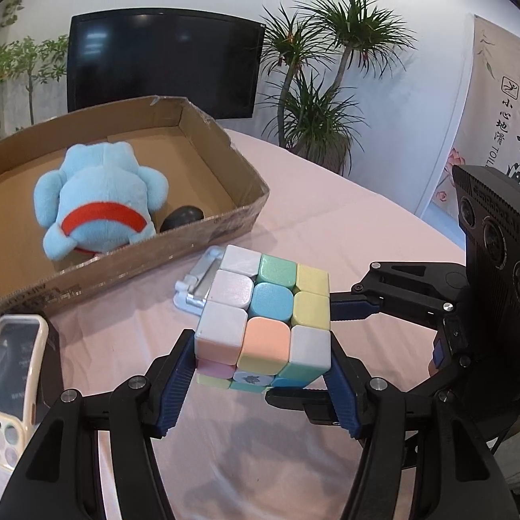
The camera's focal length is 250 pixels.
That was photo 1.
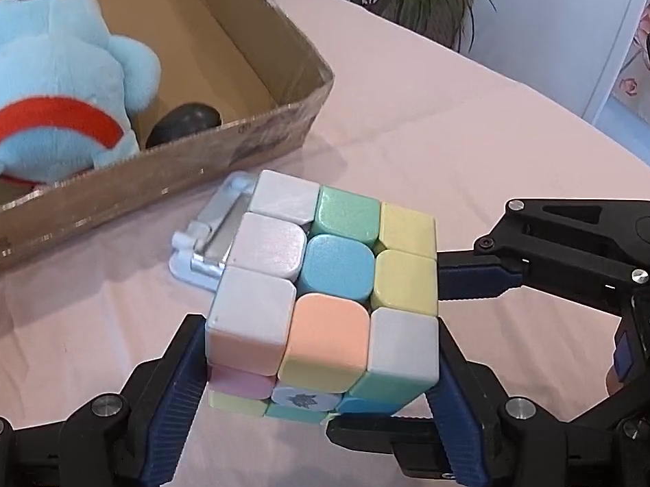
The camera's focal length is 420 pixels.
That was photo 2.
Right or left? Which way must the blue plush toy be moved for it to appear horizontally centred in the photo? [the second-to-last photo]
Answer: right
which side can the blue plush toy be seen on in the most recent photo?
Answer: left
